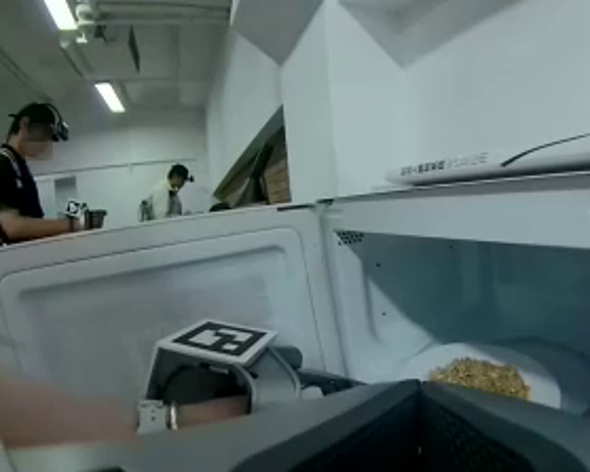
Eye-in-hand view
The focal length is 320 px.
Input: Which sits in front relative to the camera, the point at 487,34 or the point at 163,136? Reply in plain English.
Output: The point at 487,34 is nearer the lens.
Input: Which sits in front relative to the camera, the point at 273,187 or the point at 478,202? Reply in plain English.
Output: The point at 478,202 is nearer the lens.
Input: Which sits in front relative to the camera, the point at 218,1 or the point at 407,331? Reply in plain English.
Output: The point at 407,331 is nearer the lens.
Input: I'd like the distance from the camera to the point at 466,252. Round it. Reply in plain English.
Output: 0.43 m or so.
Input: Straight-line distance, the point at 466,252 to the point at 218,1? Round it. Reply in plain English.
Output: Somewhere around 3.25 m.
